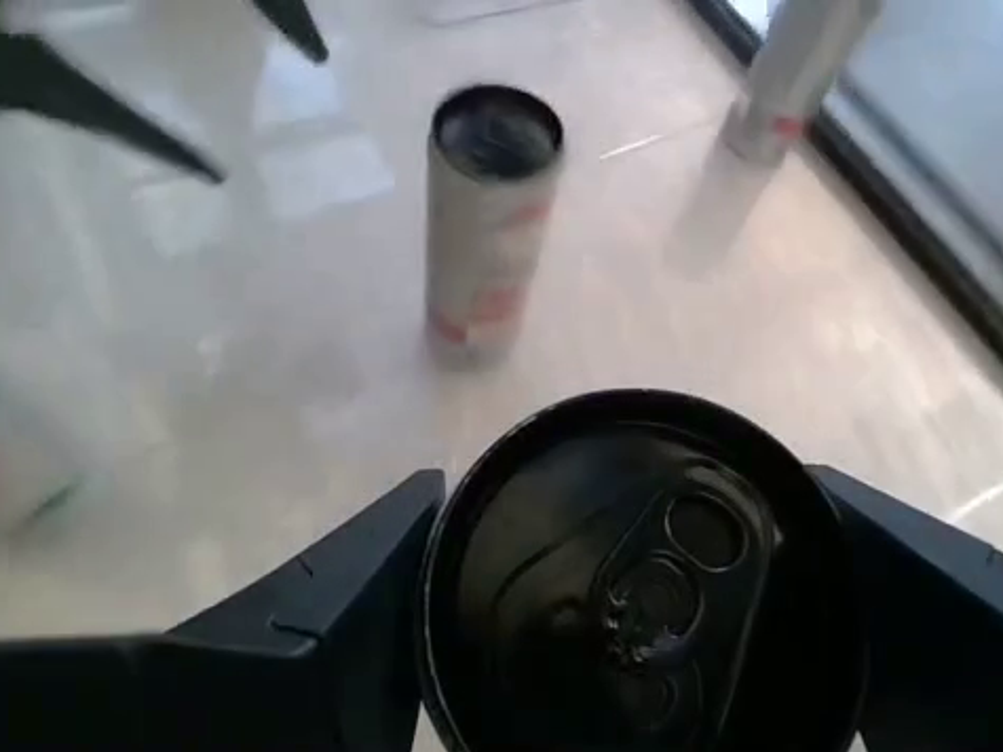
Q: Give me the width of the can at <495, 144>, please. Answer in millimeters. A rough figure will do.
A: approx. 53 millimetres
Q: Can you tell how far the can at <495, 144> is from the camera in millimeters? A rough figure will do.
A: approx. 275 millimetres
